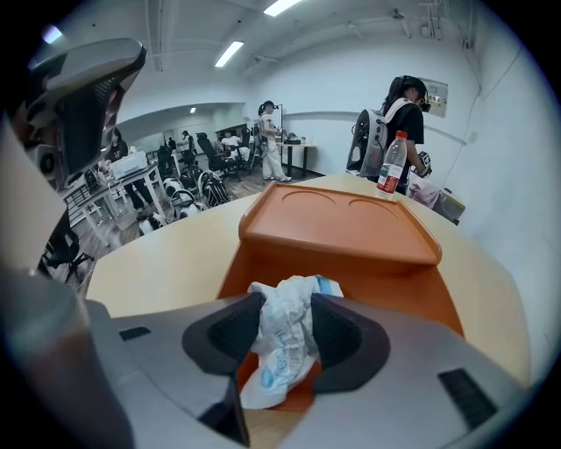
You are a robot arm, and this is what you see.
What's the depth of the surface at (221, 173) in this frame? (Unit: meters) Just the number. 2.84
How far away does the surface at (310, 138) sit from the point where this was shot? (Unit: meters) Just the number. 2.72
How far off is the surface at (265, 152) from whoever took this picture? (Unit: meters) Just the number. 2.48
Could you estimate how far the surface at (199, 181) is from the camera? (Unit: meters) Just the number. 1.91
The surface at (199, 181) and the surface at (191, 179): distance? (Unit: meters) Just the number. 0.44
